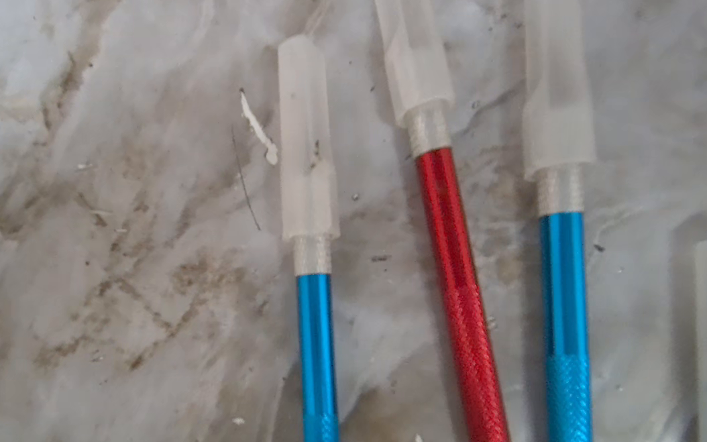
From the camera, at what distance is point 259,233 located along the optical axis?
10.6 cm

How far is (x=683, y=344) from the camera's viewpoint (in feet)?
0.354

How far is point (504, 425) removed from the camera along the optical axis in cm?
9.6

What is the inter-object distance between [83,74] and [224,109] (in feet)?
0.127

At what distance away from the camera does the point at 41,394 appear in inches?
3.67

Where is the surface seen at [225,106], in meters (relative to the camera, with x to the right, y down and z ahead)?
(-0.032, -0.026, 0.113)

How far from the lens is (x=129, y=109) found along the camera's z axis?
0.364 ft

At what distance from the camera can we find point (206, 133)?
0.364 feet

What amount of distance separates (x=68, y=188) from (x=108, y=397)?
0.051 meters

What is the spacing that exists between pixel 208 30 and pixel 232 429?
92mm

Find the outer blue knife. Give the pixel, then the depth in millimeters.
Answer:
[318, 410], 93 millimeters

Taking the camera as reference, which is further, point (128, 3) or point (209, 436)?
point (128, 3)

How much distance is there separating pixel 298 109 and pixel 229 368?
2.29 inches

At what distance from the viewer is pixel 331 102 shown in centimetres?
11.3

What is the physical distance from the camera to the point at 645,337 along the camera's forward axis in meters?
0.108

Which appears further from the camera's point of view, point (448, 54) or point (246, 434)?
point (448, 54)

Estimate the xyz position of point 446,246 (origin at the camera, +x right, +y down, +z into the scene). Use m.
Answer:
(0.018, 0.006, 0.102)

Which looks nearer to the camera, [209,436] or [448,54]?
[209,436]
